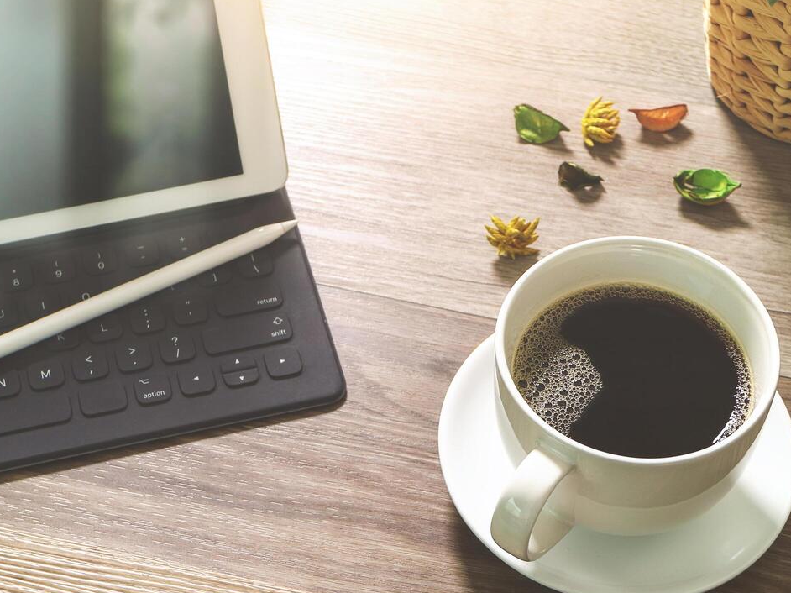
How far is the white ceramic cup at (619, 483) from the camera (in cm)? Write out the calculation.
Edge pixels: (635, 237), (635, 535)
Real span ≈ 13.5 cm
Span in the image = 535 - 237 = 298 px
Focal length ≈ 1010 px
Distance = focal length × real span / span in the image = 1010 × 13.5 / 298 = 45.8 cm
